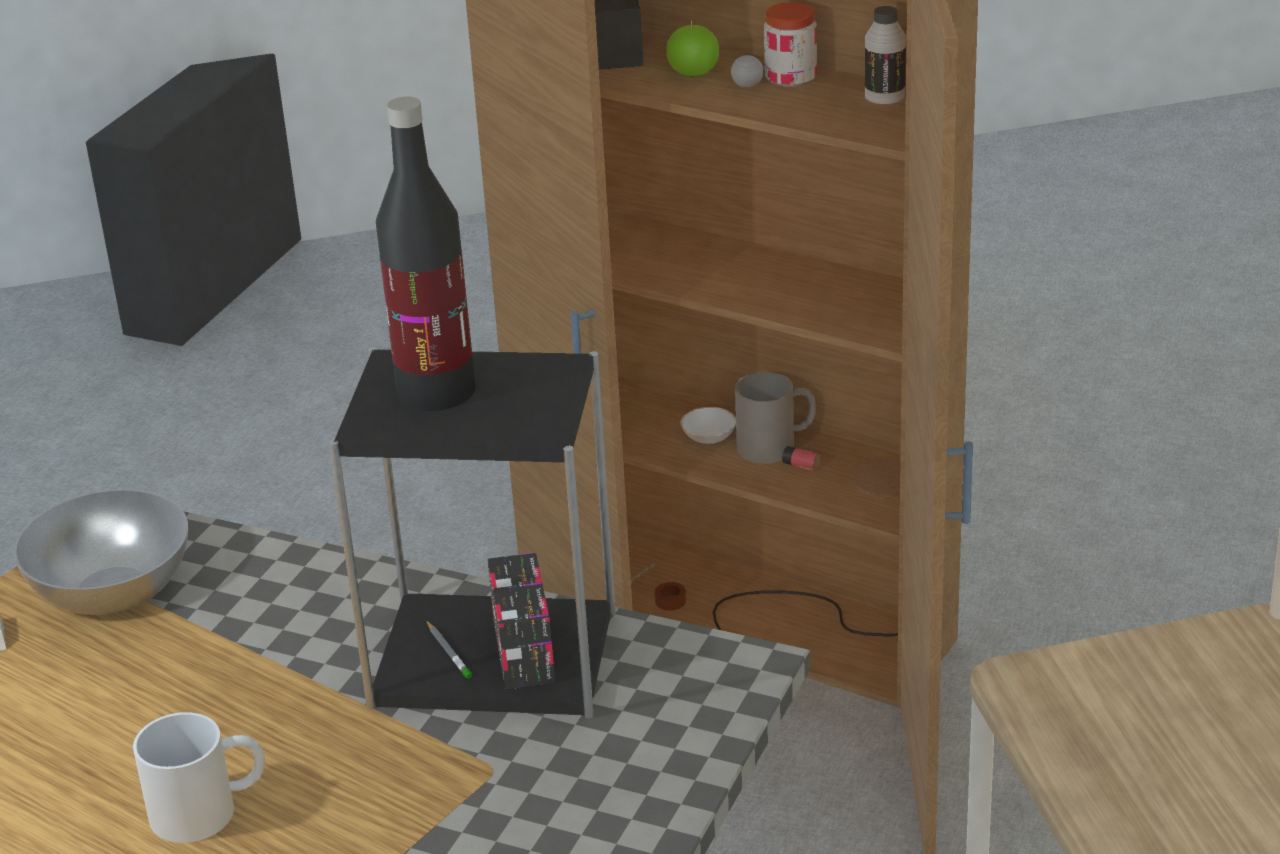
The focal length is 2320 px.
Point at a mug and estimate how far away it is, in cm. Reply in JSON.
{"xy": [189, 775], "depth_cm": 214.0}
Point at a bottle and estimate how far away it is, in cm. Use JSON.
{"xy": [423, 274], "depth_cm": 212.3}
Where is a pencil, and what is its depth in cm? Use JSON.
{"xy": [450, 651], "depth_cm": 236.9}
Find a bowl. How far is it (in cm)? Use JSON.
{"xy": [103, 550], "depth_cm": 256.5}
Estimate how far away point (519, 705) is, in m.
2.312
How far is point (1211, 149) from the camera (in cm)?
487.2
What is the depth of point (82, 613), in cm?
245.9
